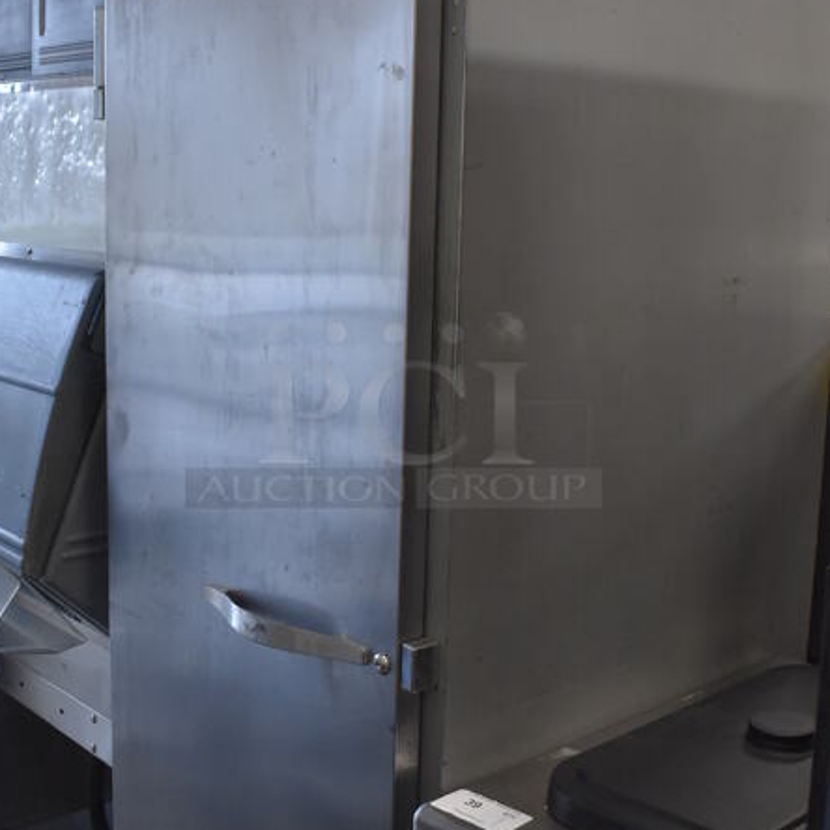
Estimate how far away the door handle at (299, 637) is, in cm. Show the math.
Edge pixels: (207, 600), (389, 675)
Real size: about 24.7 cm
Apparent size = sqrt((389 - 207)^2 + (675 - 600)^2) = 197 px
Focal length: about 1280 px
Depth = focal length * real size / apparent size = 1280 * 24.7 / 197 = 160.5 cm
